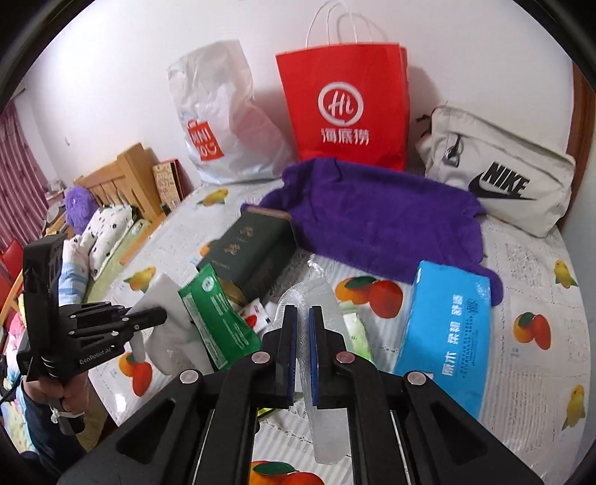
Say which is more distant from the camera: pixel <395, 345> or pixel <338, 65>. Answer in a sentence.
Comparing pixel <395, 345> with pixel <338, 65>, the object at greater depth is pixel <338, 65>.
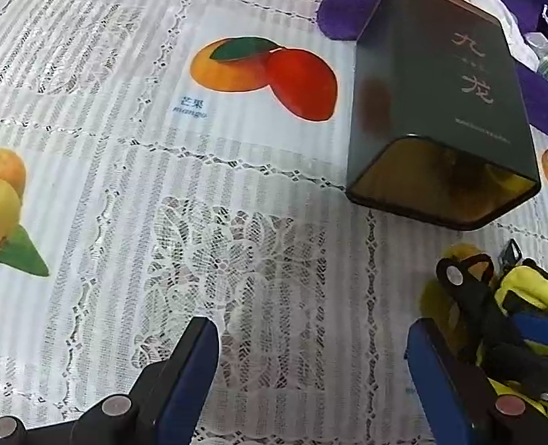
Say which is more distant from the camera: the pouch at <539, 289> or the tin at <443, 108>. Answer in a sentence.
Comparing the pouch at <539, 289> with the tin at <443, 108>, the object at greater depth is the pouch.
